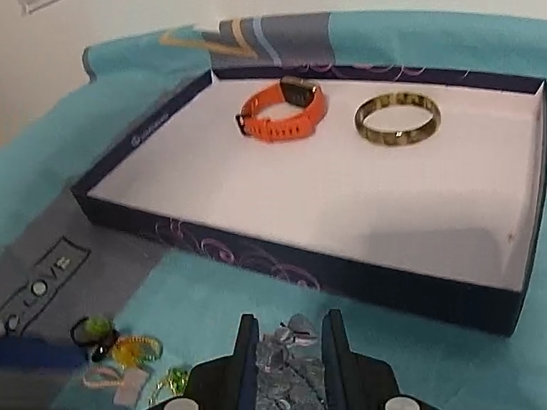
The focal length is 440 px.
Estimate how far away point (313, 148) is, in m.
0.304
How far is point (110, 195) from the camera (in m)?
0.315
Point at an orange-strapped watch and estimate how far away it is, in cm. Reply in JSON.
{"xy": [294, 91], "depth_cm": 34.3}
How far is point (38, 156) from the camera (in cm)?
44.0
